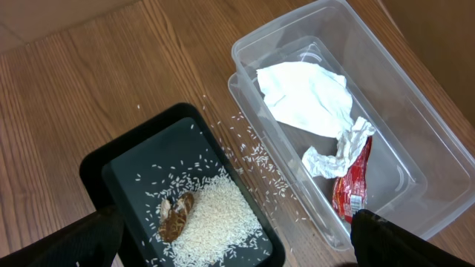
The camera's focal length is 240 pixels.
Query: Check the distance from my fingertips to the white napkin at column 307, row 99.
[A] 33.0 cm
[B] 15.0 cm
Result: [A]
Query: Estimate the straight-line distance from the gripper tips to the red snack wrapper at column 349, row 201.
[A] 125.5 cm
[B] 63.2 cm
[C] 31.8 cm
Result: [C]
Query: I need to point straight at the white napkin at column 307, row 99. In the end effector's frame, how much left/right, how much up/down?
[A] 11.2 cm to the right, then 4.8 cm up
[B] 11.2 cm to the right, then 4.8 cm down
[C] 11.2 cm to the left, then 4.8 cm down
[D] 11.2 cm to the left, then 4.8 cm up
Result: [B]
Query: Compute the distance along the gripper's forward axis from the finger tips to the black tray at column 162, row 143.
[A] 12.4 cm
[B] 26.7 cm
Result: [B]
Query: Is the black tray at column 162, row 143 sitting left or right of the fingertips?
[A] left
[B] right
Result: [A]
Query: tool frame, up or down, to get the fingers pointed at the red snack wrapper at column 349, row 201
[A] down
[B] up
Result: [A]
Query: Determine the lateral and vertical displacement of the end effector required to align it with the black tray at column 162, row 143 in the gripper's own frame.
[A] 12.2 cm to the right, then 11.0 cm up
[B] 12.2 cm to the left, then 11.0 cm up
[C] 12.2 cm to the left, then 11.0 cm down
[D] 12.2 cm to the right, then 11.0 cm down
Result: [C]
